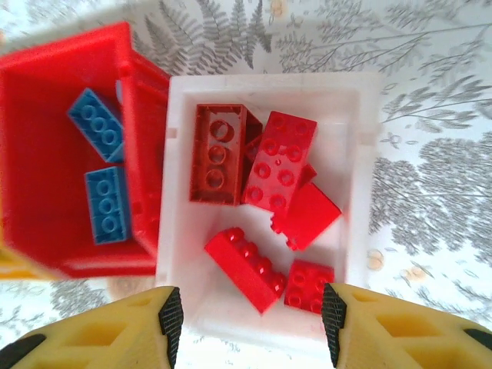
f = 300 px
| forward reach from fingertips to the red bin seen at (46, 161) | 6.3 inches |
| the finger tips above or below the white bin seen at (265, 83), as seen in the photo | below |
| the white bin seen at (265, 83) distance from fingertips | 4.7 inches |
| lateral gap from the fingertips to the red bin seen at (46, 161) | 6.5 inches to the left |
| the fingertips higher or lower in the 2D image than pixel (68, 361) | higher |
